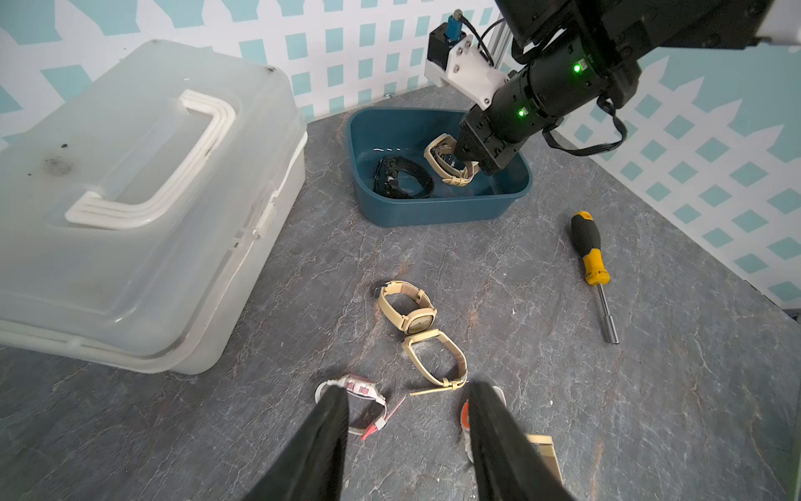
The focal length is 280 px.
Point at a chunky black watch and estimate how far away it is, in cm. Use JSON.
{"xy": [393, 164], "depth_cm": 37.1}
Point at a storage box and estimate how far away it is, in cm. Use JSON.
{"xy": [151, 183], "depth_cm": 19.8}
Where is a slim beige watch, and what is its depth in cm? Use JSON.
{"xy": [446, 385], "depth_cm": 26.9}
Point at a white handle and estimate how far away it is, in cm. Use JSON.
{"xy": [98, 213], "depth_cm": 17.7}
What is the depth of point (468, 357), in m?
0.304
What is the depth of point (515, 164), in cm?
41.9
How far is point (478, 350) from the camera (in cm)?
31.0
